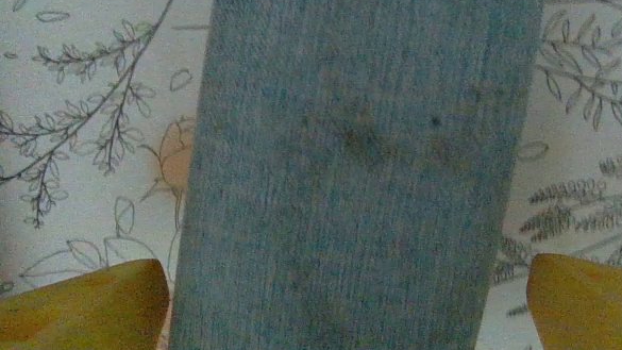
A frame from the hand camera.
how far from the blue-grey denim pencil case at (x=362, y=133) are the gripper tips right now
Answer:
~4.0 centimeters
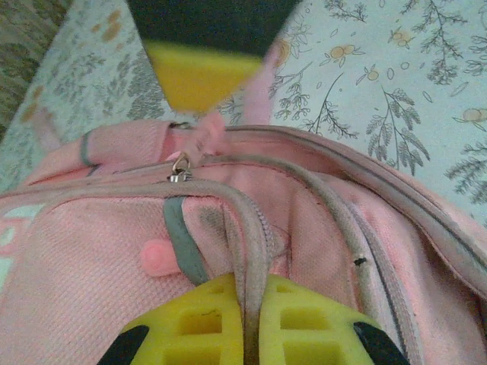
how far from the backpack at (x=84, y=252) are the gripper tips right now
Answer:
~7.8 centimeters
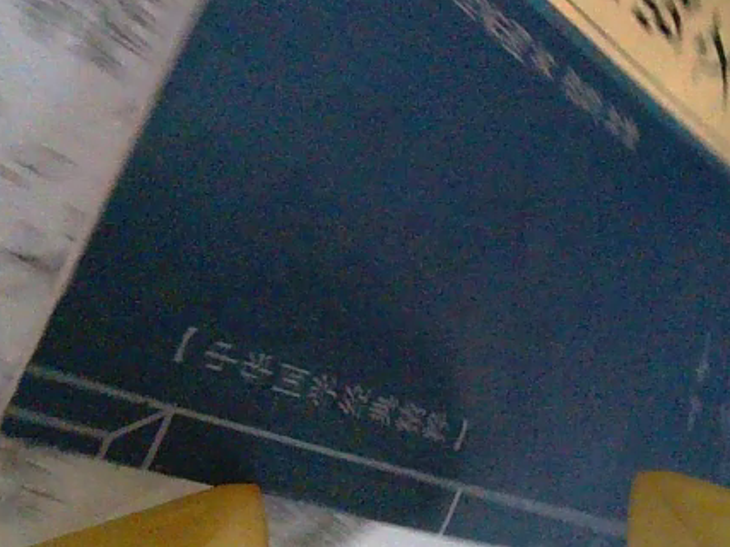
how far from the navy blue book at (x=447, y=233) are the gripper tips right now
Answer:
~4.2 centimeters
